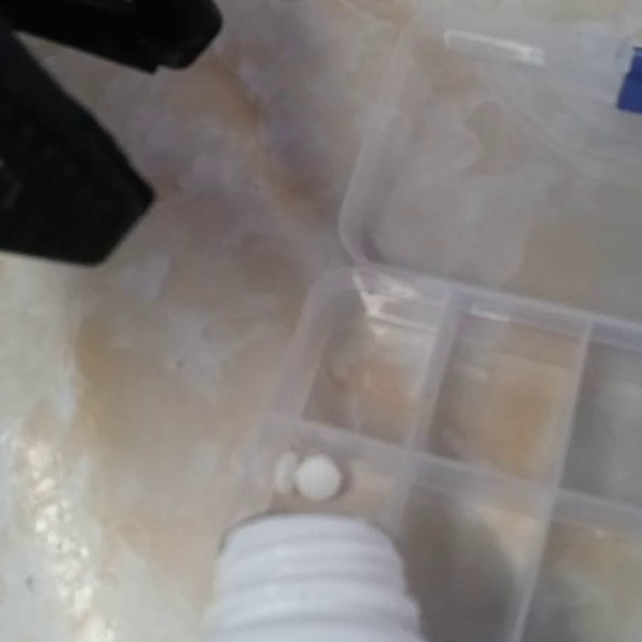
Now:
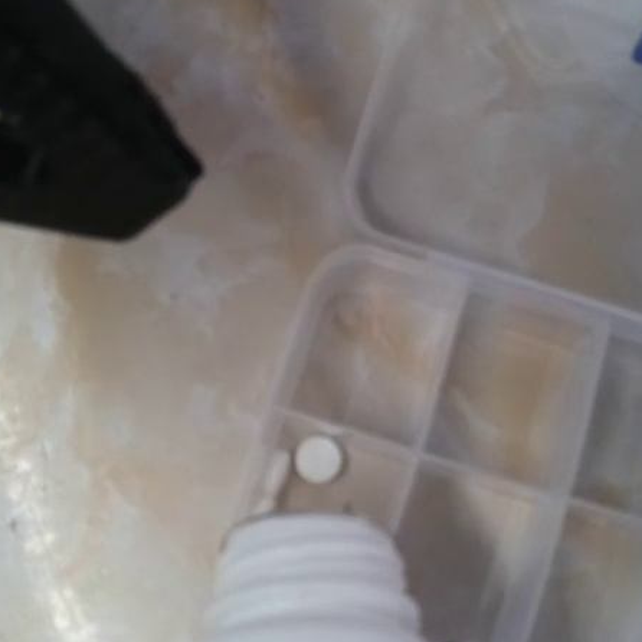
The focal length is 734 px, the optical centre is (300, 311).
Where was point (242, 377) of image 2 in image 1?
[243, 433]
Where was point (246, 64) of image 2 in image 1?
[243, 160]
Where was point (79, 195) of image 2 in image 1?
[54, 213]
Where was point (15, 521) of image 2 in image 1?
[31, 578]
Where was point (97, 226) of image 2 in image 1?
[74, 247]
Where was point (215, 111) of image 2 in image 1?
[215, 202]
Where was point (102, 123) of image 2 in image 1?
[64, 141]
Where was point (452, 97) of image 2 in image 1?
[429, 169]
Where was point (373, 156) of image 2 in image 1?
[359, 227]
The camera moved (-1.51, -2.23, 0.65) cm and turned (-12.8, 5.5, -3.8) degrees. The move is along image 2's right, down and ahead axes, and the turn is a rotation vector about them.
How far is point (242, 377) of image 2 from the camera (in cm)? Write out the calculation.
In image 1: (243, 433)
Lens distortion: small
Without the rotation = (243, 433) rotated by (12.8, -5.5, 3.8) degrees = (170, 262)
Parallax in y = 262 - 377 = -115 px
Pixels from centre = 262 - 311 = -49 px
Depth = (focal length * move down - pixels from centre * move ahead) / parallax = (734 * (-2.23) - (-49) * 0.65) / (-115) = (-1636.82 - (-31.85)) / (-115) = -1604.97 / (-115) = 14.0 cm
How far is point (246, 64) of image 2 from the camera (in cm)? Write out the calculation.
In image 1: (243, 160)
Lens distortion: too large to triangulate
Depth by eye: about 15.8 cm
